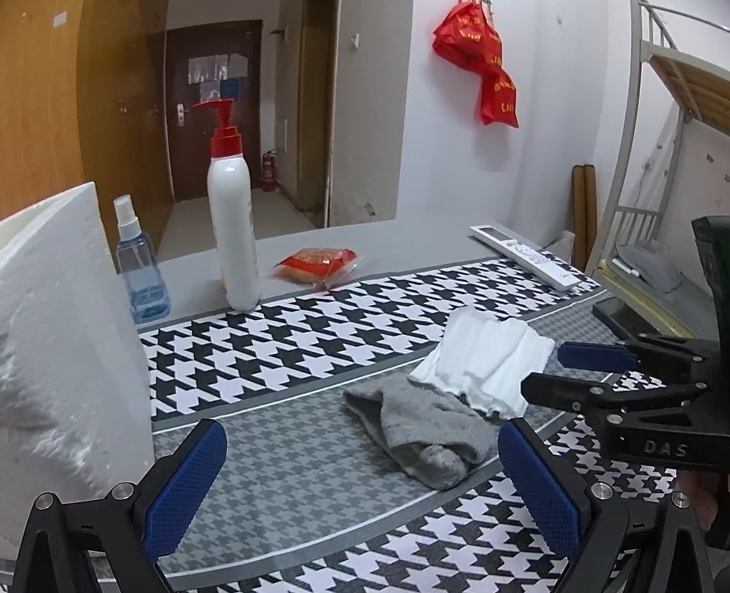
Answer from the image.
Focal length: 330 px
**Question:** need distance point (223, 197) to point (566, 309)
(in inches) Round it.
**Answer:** 15 in

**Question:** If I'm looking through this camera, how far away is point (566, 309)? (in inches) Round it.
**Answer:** 14 in

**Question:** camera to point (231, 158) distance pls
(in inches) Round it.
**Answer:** 10 in

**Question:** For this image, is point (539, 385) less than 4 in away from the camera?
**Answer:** no

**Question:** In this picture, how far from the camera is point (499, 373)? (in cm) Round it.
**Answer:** 23 cm

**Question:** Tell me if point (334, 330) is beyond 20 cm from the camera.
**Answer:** yes

